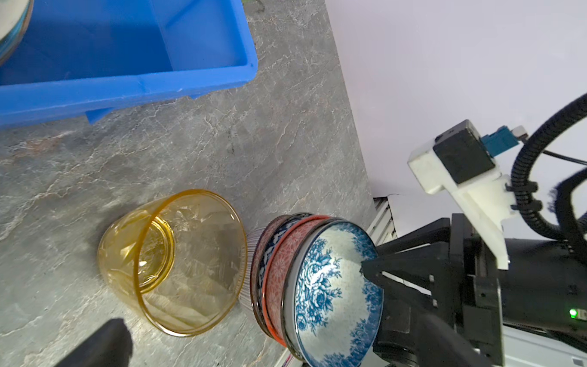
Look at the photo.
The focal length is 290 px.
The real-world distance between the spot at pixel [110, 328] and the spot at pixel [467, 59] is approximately 0.605 m.
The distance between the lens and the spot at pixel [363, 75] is 0.588 m.
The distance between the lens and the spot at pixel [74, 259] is 0.200 m.
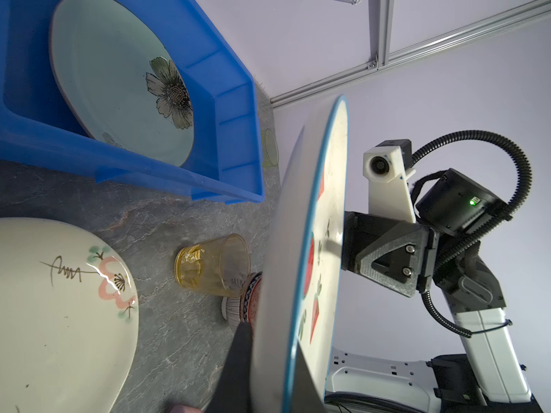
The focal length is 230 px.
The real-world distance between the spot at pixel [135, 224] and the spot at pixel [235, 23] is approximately 0.541 m.
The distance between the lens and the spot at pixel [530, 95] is 0.686 m.
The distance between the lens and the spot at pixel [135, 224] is 0.287 m.
